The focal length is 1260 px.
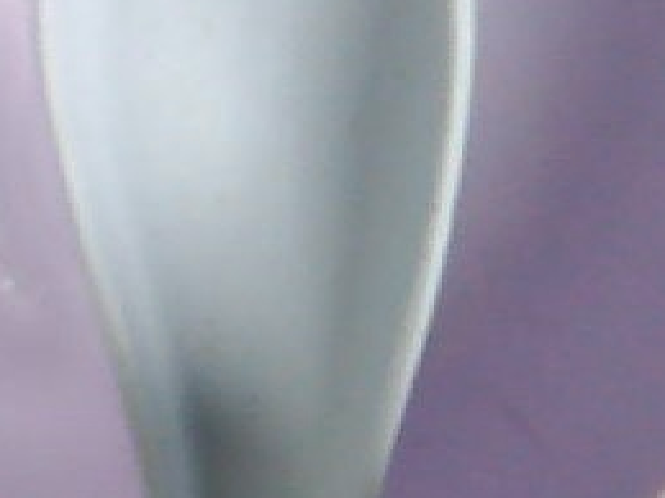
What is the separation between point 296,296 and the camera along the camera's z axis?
104mm

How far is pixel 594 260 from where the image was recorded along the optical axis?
18.2cm

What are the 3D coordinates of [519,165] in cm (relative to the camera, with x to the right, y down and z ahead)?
(2.8, -1.2, 19.7)

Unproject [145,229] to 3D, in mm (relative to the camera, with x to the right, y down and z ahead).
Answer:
(-15, -2, 105)

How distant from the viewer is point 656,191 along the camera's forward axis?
0.17m

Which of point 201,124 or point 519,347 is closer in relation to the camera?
point 201,124

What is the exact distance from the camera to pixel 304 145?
0.11m

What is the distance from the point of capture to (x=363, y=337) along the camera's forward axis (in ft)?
0.34

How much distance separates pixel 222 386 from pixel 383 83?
0.03 meters

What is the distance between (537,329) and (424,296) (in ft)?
0.27

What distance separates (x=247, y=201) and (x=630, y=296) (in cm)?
8.5

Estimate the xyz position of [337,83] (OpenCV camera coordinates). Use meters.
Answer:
(0.000, -0.014, 0.109)

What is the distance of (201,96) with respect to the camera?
0.359ft

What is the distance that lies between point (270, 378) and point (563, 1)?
101 millimetres

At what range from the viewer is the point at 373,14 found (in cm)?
10.9

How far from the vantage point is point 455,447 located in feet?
0.62

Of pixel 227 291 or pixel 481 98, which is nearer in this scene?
pixel 227 291

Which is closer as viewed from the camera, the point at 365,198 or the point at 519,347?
the point at 365,198

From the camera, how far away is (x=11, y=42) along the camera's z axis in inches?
7.05

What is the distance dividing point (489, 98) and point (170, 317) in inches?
3.92
